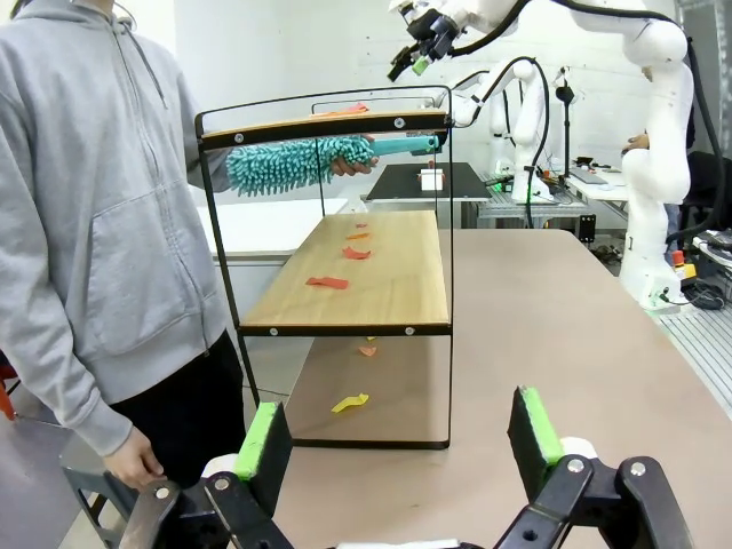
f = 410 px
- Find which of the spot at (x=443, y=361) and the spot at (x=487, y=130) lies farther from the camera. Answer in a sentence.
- Of the two, the spot at (x=443, y=361) and the spot at (x=487, y=130), the farther is the spot at (x=487, y=130).
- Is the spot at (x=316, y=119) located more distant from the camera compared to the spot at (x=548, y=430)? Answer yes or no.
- yes
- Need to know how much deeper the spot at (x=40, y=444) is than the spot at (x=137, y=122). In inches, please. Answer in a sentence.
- From the camera, the spot at (x=40, y=444) is more distant than the spot at (x=137, y=122) by 38.5 inches.
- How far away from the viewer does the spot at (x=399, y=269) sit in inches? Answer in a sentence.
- The camera is separated from the spot at (x=399, y=269) by 18.8 inches.
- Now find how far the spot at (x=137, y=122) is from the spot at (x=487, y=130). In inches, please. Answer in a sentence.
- The distance of the spot at (x=487, y=130) from the spot at (x=137, y=122) is about 121.7 inches.
